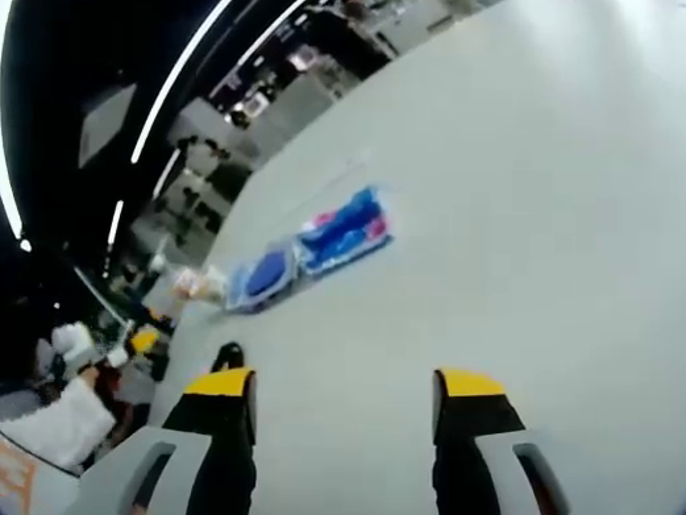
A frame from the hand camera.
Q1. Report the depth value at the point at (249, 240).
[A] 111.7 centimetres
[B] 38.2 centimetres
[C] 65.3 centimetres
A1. [C] 65.3 centimetres

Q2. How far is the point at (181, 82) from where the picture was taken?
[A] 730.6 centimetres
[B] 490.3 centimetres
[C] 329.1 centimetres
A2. [C] 329.1 centimetres

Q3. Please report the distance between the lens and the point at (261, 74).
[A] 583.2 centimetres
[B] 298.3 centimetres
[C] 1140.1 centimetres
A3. [B] 298.3 centimetres

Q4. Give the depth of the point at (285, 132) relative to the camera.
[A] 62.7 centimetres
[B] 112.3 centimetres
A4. [B] 112.3 centimetres

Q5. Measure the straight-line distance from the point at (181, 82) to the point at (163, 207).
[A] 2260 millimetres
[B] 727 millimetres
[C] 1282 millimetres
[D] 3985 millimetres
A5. [A] 2260 millimetres

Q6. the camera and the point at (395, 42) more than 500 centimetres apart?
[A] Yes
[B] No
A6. [B] No

